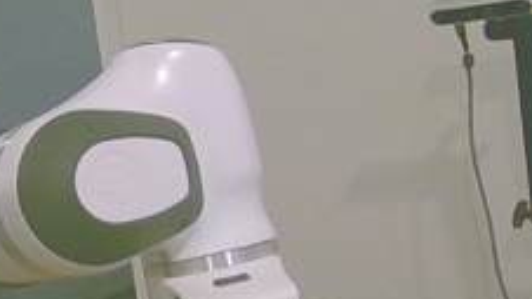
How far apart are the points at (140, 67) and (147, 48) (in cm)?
1.5
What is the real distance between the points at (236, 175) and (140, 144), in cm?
7.5
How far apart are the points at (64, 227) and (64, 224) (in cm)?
0.1
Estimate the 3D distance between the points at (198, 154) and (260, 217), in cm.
5.8
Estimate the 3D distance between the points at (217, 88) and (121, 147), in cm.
8.6
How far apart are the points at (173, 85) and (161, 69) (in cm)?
1.2
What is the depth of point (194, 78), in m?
0.540
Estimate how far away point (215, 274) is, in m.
0.544
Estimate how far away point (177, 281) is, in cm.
55.1
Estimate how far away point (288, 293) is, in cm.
51.3
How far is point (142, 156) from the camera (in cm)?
49.8
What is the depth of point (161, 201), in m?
0.503
